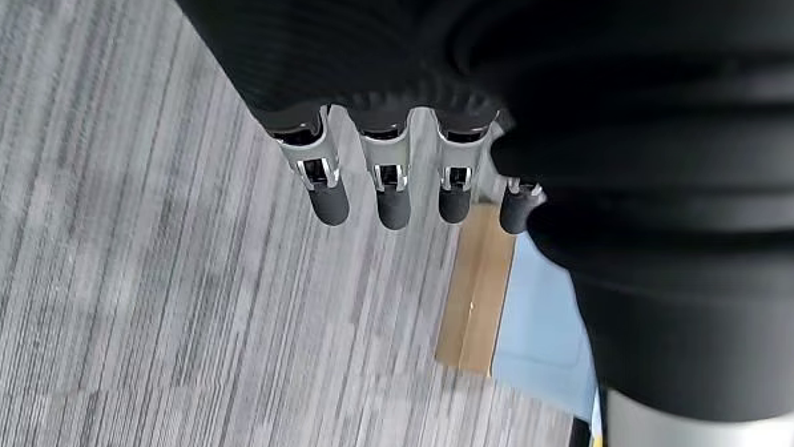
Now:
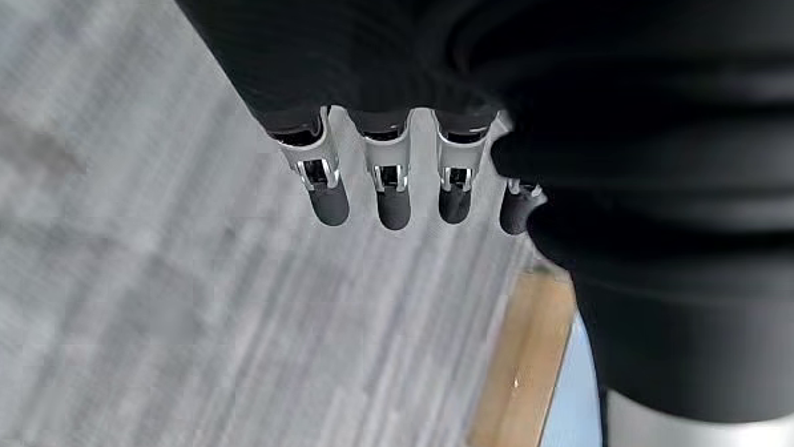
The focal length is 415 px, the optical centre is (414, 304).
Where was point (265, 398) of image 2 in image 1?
[272, 334]
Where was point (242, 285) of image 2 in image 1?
[240, 237]
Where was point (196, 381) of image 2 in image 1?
[214, 324]
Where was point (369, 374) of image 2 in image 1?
[352, 306]
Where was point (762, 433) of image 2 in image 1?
on the gripper
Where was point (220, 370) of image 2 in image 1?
[232, 314]
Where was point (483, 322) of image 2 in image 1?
[440, 252]
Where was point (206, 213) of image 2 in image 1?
[202, 175]
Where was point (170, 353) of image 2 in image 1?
[190, 302]
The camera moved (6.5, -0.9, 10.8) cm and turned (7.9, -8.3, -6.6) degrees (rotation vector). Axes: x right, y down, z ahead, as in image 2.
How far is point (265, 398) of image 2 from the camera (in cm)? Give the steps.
In image 1: (272, 334)
Lens distortion: small
With the camera's turn undone = (272, 334) rotated by (-7.9, 8.3, 6.6) degrees = (329, 377)
Shift in x = 329 - 265 = 64 px
Pixels from centre = 329 - 414 = -85 px
Depth = (focal length · move right - pixels from centre · move ahead) / shift = (415 · 6.5 - (-85) · 10.8) / 64 = (2697.5 - (-918)) / 64 = 3615.5 / 64 = 56.5 cm
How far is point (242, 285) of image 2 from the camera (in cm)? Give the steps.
In image 1: (240, 237)
Lens distortion: small
With the camera's turn undone = (240, 237) rotated by (-7.9, 8.3, 6.6) degrees = (314, 282)
Shift in x = 314 - 242 = 72 px
Pixels from centre = 314 - 414 = -100 px
Depth = (focal length · move right - pixels from centre · move ahead) / shift = (415 · 6.5 - (-100) · 10.8) / 72 = (2697.5 - (-1080)) / 72 = 3777.5 / 72 = 52.5 cm
